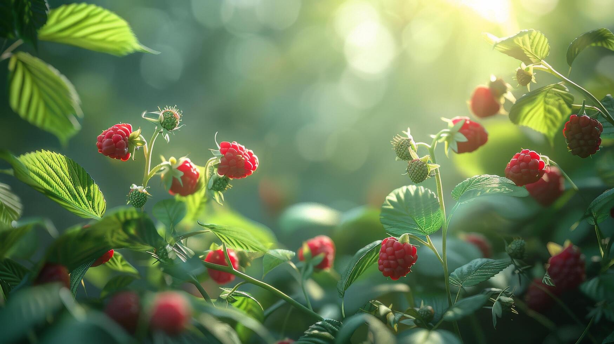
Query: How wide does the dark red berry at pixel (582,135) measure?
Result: 18 mm.
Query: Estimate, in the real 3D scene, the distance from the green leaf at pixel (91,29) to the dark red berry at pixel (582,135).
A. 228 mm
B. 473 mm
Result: A
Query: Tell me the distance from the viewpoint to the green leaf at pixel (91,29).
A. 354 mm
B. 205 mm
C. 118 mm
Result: B
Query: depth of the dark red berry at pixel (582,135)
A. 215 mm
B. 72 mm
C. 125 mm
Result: A
